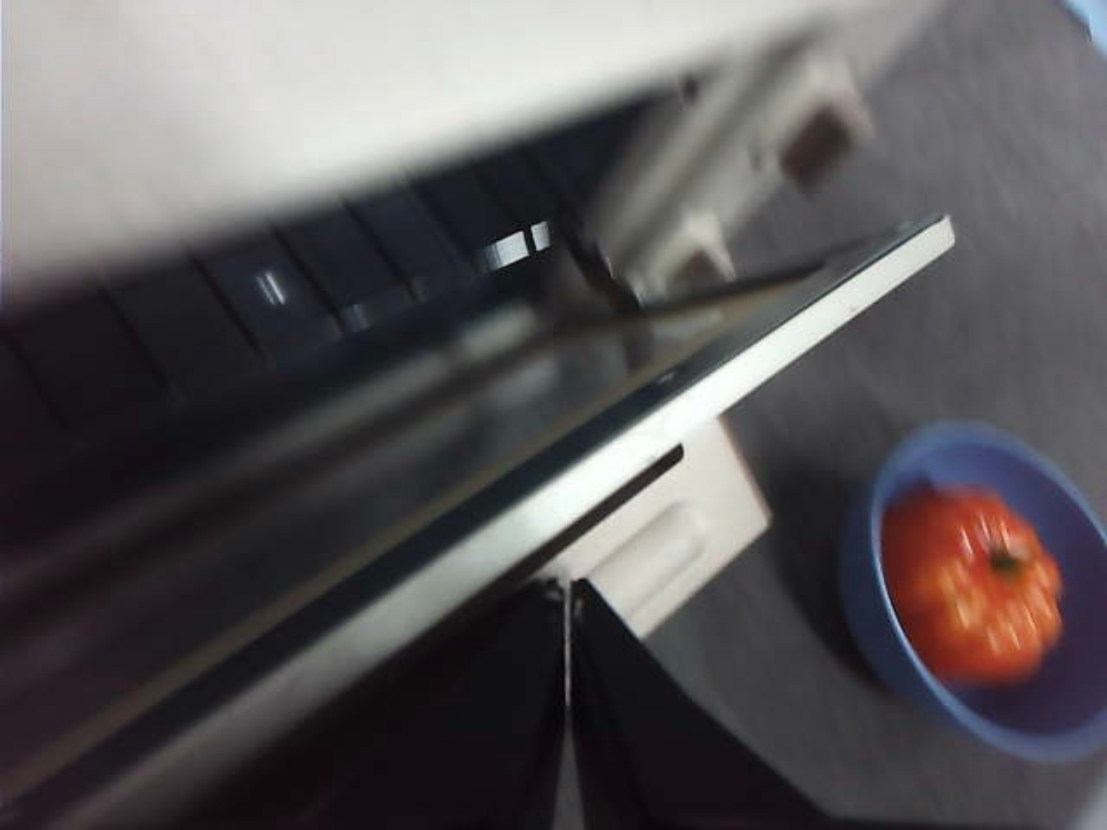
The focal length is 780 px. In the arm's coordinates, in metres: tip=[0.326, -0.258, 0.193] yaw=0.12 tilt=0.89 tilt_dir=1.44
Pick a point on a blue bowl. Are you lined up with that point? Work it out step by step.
Blue bowl: pixel (1043, 718)
Where the gripper would land if lowered vertically: (566, 574)
Gap right in the image ≈ 0.254 m
Gap up in the image ≈ 0.004 m
Image right, in the arm's axes = (cos(yaw), sin(yaw)) = (cos(0.12), sin(0.12)) = (0.993, 0.120)
Image up, in the arm's axes = (-sin(yaw), cos(yaw)) = (-0.120, 0.993)
Move = gap right × image right + gap up × image up = 0.254 × (0.993, 0.120) + 0.004 × (-0.120, 0.993) = (0.252, 0.034) m
Target = tip + move = (0.326, -0.258) + (0.252, 0.034) = (0.578, -0.224) m
Length of the move = √(0.252² + 0.034²) = 0.254 m
Lined up (within 0.02 m)? 0.254 ≥ 0.02, so no
